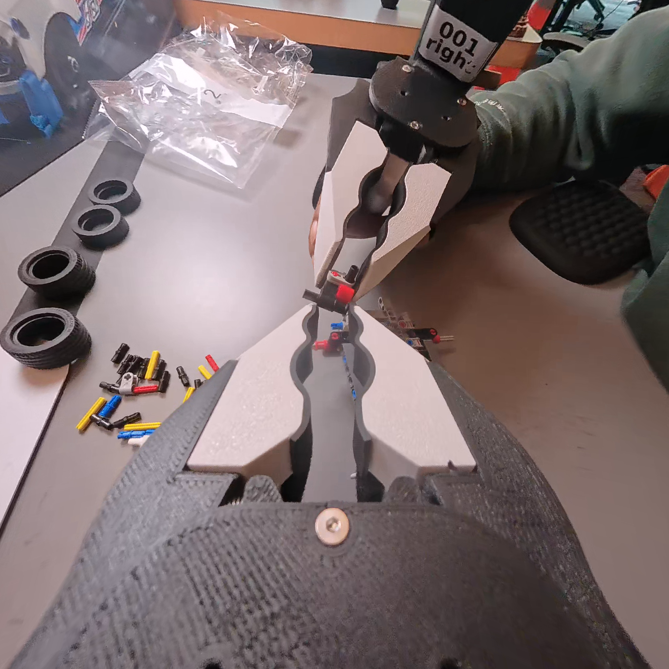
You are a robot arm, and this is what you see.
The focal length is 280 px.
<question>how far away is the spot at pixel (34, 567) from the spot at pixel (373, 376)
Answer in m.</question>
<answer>approximately 0.231m</answer>
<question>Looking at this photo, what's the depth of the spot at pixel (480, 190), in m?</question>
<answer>approximately 0.352m</answer>
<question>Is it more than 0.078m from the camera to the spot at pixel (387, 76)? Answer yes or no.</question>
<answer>yes</answer>
